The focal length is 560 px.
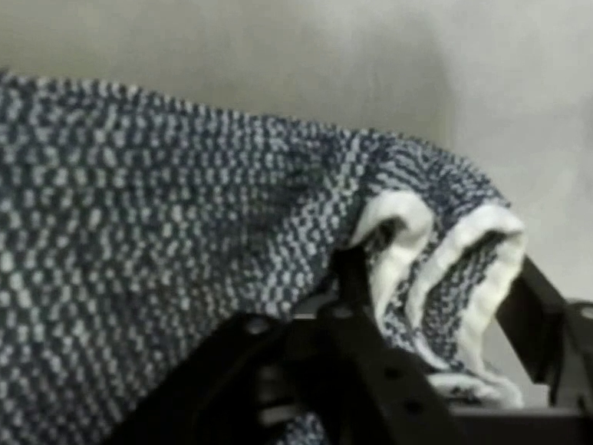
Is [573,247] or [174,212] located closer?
[174,212]

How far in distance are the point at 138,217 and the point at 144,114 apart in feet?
0.077

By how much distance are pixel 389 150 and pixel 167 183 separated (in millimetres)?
57

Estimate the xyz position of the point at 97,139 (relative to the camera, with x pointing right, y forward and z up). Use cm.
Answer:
(-4.3, 12.6, 1.8)

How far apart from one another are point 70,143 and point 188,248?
35 mm

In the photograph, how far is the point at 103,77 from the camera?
0.500 ft

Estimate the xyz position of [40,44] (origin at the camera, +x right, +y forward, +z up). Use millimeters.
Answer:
(-64, 146, 45)

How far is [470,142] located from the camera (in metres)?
0.190

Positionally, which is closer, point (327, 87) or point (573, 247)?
point (327, 87)

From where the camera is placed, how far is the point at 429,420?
84 millimetres

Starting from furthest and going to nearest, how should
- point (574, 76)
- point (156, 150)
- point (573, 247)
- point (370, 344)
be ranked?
1. point (573, 247)
2. point (574, 76)
3. point (156, 150)
4. point (370, 344)

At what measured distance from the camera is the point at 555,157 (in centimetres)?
20.3

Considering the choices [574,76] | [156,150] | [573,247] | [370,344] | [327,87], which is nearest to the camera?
[370,344]

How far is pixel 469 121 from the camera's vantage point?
18.7cm

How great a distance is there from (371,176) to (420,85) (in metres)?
0.050

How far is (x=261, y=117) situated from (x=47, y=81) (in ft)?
0.159

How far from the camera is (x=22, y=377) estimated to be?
126 mm

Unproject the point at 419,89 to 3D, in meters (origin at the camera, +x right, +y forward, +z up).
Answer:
(0.040, 0.178, 0.043)

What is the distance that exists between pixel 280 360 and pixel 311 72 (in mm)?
89

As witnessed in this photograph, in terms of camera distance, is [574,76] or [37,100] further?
[574,76]

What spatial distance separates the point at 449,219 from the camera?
14.4 centimetres

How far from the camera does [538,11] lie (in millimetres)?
181

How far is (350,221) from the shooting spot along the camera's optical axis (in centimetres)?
14.6
